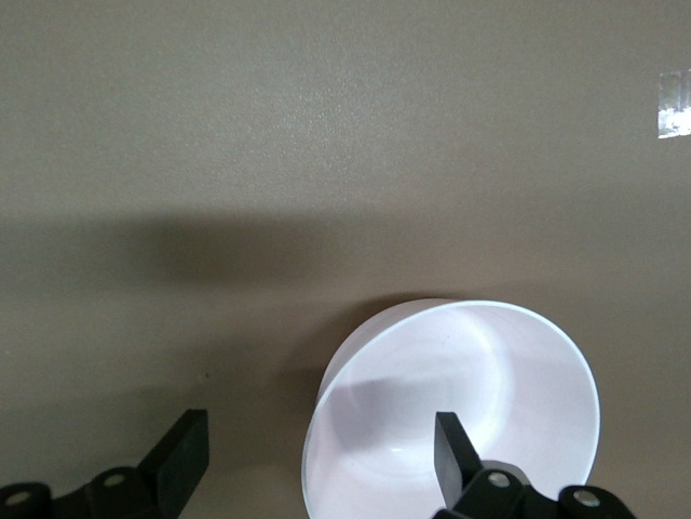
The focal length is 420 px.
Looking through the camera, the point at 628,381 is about 224 millimeters away.
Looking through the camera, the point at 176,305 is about 174 millimeters away.
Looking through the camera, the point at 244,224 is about 173 millimeters away.
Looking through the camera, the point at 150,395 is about 179 millimeters away.
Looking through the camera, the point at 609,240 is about 206 millimeters away.
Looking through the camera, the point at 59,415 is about 173 millimeters away.
